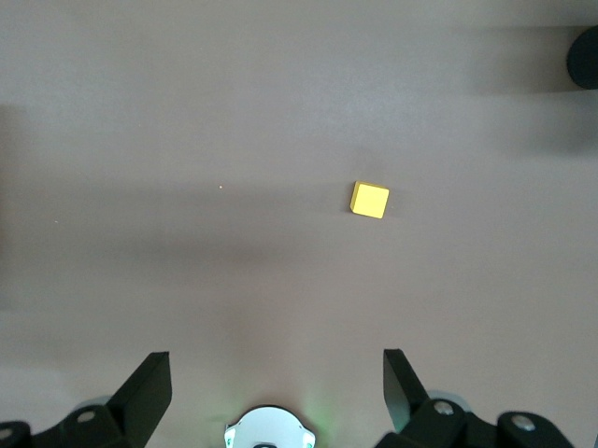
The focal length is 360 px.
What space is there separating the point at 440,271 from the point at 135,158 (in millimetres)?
588

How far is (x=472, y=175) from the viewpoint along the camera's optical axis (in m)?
0.626

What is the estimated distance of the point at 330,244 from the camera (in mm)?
661

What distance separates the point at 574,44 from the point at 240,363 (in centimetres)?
80.5

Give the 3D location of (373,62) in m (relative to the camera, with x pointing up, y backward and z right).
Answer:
(0.267, -0.588, 0.118)

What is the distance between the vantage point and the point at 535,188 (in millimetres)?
627

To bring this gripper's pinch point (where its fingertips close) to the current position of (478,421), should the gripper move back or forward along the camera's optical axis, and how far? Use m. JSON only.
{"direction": "back", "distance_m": 0.056}

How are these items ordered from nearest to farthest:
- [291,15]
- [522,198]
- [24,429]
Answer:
[24,429]
[291,15]
[522,198]

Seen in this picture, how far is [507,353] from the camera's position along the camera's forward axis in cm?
70.3

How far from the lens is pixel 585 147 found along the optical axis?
1.998ft

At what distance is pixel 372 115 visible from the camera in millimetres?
608

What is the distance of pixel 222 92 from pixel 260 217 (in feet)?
0.730

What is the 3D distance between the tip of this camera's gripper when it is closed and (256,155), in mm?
503

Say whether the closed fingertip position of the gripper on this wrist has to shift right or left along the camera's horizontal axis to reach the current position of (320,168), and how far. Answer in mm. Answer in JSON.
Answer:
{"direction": "right", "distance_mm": 45}

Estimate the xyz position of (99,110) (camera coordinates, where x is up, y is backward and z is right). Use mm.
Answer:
(198, -616, -347)

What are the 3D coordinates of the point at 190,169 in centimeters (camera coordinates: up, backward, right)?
(9.9, -63.6, -19.6)

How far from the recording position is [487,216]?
0.641 metres

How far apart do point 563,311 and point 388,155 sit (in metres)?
0.453

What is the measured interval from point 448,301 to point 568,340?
25.2cm

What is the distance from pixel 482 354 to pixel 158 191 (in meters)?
0.690

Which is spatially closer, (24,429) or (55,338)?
(24,429)

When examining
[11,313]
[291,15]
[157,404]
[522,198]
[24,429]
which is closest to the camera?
[24,429]

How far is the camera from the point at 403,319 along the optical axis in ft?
2.270

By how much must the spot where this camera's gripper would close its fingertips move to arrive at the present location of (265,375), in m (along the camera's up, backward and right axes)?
(-0.244, -0.565, -0.061)

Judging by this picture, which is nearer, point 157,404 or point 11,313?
point 157,404

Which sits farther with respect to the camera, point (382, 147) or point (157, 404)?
point (382, 147)

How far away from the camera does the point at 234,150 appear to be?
62.7cm
